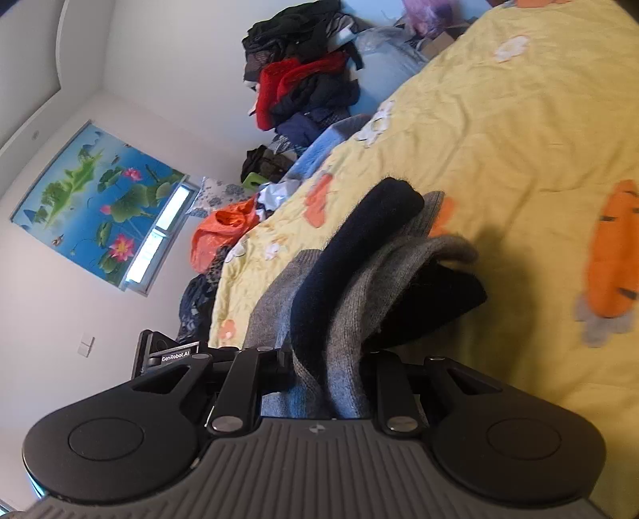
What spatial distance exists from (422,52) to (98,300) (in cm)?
276.7

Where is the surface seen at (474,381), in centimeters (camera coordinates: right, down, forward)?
(4.5, 3.2, 7.1)

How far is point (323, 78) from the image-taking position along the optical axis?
1.376 meters

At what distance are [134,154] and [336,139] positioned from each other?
2442mm

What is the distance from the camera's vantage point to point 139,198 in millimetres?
2229

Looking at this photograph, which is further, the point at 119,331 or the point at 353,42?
the point at 119,331

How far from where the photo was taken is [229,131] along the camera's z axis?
8.547ft

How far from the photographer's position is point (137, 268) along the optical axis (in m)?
2.087

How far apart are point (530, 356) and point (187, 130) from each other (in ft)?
10.675

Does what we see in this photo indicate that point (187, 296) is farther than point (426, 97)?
Yes

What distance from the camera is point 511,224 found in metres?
0.189

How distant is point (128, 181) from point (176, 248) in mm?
798

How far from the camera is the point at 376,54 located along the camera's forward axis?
130.9 centimetres

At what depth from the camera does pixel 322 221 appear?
0.522 metres

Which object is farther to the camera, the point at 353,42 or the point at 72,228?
the point at 72,228

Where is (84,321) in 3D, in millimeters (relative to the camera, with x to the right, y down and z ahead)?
(-1743, 409, 1714)

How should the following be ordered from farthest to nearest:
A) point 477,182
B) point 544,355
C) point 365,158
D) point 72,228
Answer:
point 72,228 > point 365,158 > point 477,182 > point 544,355

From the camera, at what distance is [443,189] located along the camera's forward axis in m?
0.279

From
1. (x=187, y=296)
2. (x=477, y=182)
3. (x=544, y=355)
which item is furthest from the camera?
(x=187, y=296)

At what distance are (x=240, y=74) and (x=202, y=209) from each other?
120.8 cm

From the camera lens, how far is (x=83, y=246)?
1.849 metres

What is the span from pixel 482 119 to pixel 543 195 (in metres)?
0.142

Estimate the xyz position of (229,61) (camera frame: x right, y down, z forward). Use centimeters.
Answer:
(-72.3, -170.9, 196.5)
